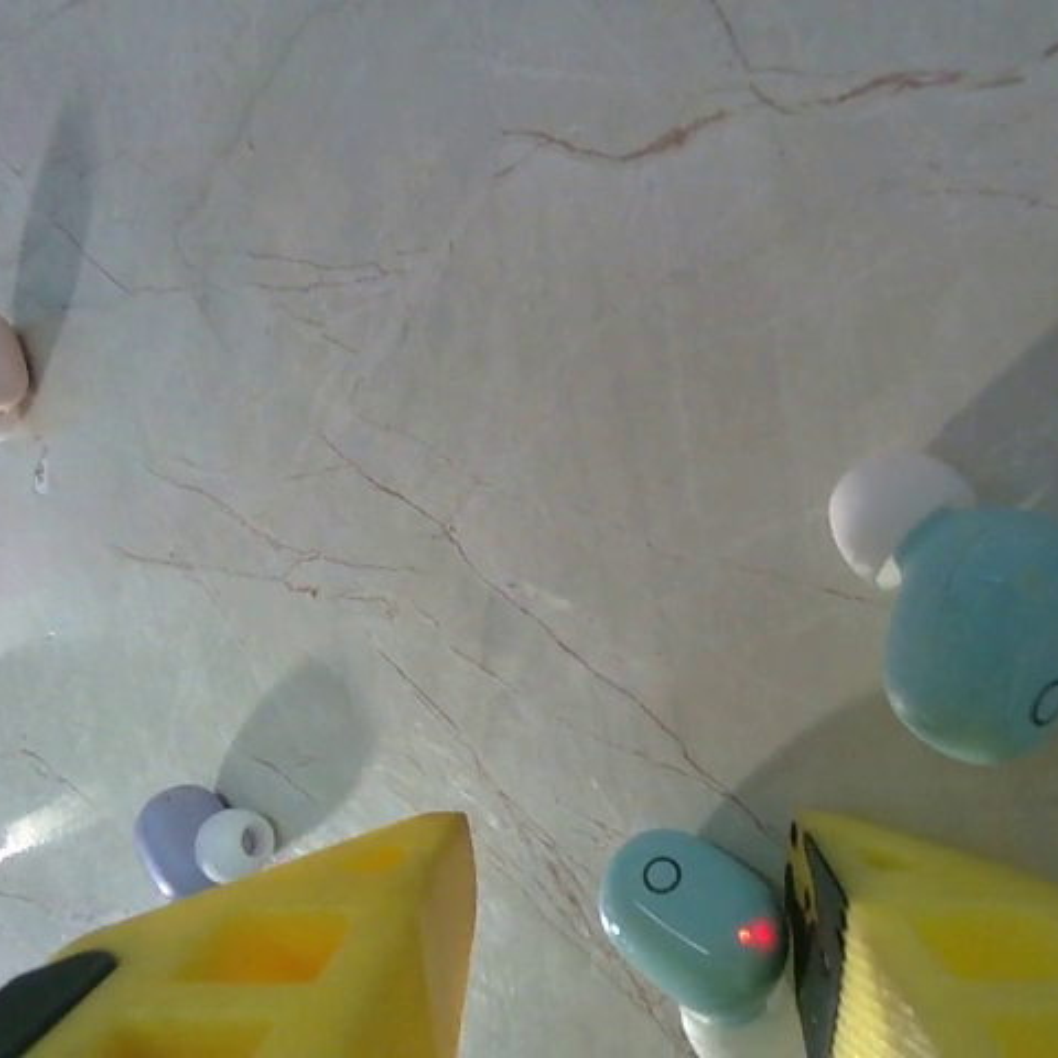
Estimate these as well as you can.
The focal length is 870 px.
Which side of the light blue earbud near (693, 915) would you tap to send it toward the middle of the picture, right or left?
right

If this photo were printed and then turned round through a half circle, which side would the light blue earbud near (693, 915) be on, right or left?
left

